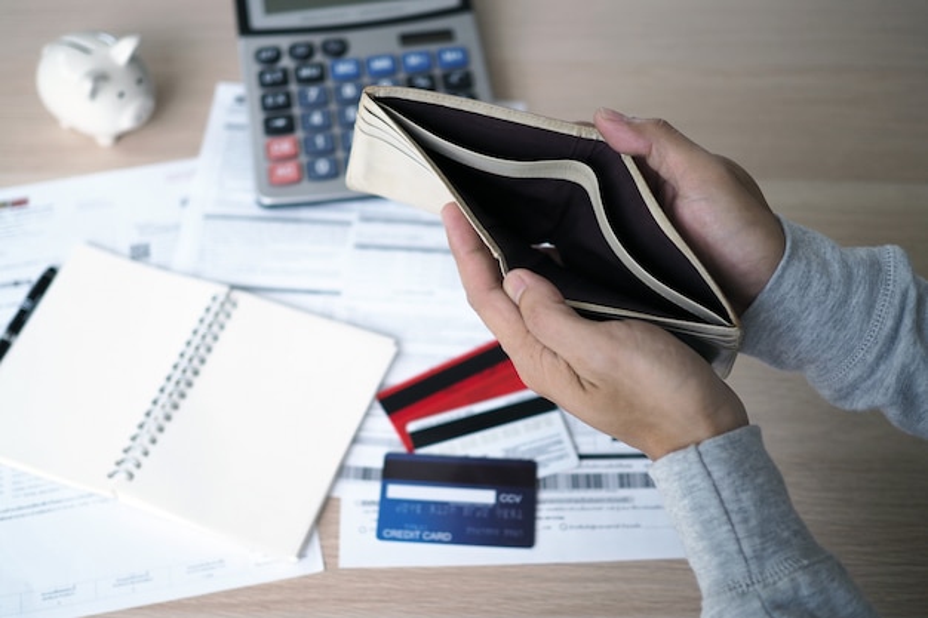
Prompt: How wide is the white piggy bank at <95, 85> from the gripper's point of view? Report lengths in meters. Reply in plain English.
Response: The true width of the white piggy bank at <95, 85> is 0.069 m.

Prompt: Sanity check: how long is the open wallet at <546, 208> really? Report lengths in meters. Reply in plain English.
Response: Judging from the image, the open wallet at <546, 208> is about 0.199 m long.

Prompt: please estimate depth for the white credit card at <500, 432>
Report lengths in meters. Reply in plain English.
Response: The z-distance from the camera to the white credit card at <500, 432> is 0.663 m.

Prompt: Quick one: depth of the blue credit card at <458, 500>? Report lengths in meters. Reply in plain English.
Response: In camera coordinates, the blue credit card at <458, 500> has a depth of 0.645 m.

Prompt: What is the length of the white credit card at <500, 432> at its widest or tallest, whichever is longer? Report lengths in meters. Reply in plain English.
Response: Based on the photo, the length of the white credit card at <500, 432> is estimated at 0.086 m.

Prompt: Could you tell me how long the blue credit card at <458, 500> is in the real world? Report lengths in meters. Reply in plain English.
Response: In real life, the blue credit card at <458, 500> is about 0.079 m long.

